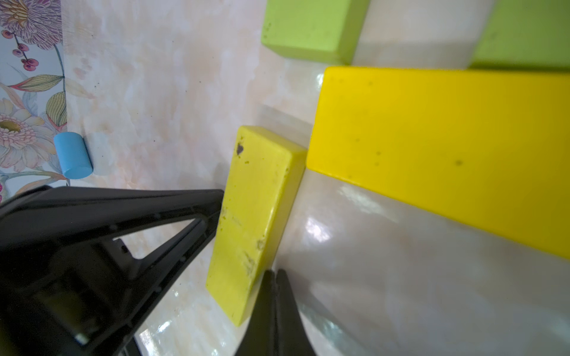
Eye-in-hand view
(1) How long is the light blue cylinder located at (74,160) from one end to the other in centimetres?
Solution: 6.3
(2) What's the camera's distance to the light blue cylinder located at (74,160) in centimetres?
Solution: 26.5
